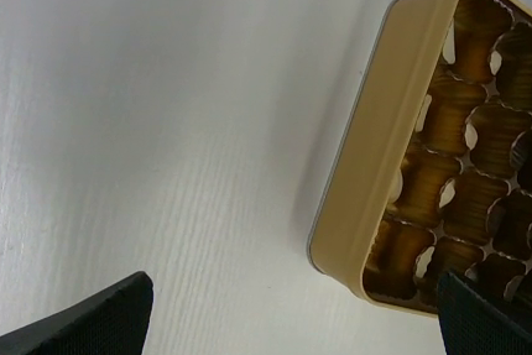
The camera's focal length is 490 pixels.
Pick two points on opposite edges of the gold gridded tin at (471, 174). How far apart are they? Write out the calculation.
True size ~ 17.8 cm
Opposite edges: (423, 311), (529, 10)
Size in pixels = sqrt((529 - 423)**2 + (311 - 10)**2) = 319 px
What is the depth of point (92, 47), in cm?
22.2
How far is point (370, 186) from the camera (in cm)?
26.2
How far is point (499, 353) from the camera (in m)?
0.101
